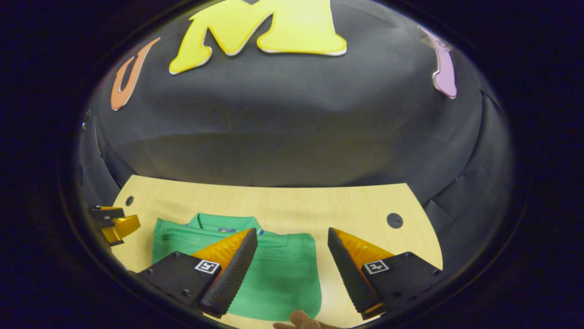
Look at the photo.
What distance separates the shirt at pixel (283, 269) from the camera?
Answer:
Maybe 0.210 m.
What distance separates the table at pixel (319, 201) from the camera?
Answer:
Maybe 0.364 m.
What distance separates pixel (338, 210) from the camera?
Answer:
Maybe 0.339 m.
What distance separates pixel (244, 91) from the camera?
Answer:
Maybe 0.206 m.
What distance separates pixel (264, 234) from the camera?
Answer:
Maybe 0.277 m.
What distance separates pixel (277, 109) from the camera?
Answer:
Maybe 0.234 m.
